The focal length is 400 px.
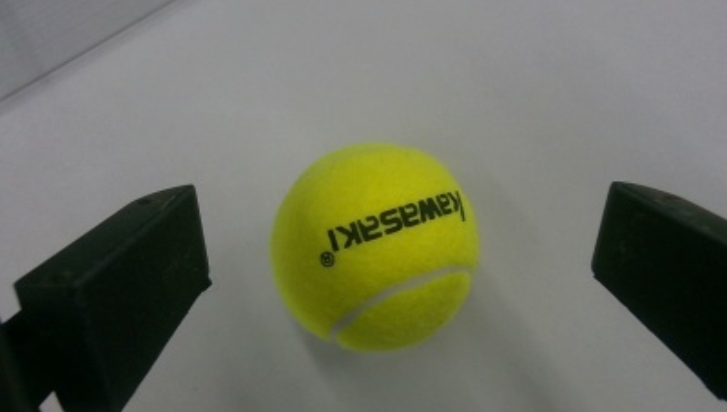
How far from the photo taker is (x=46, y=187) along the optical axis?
187 mm

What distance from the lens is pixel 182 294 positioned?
0.251 feet

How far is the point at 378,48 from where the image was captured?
0.19m

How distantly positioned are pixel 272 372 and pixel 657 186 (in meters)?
0.18

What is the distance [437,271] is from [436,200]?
1.9 centimetres

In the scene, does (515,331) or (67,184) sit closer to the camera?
(515,331)

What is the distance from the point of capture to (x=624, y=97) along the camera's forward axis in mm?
176

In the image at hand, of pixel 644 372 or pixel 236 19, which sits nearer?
pixel 644 372

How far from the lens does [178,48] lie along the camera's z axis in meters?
0.20

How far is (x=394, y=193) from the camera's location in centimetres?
10.3

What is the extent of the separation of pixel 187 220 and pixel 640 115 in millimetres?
190

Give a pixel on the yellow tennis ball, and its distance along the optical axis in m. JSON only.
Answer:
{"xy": [376, 245], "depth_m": 0.101}

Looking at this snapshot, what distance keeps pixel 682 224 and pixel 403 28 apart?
16.3 cm

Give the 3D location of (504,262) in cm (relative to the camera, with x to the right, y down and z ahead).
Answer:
(5.8, 2.3, 15.9)

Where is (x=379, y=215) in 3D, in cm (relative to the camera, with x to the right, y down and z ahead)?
(0.4, 0.2, 10.2)

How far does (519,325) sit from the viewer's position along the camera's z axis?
15.2cm

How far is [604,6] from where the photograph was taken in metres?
0.19

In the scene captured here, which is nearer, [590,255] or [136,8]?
[590,255]
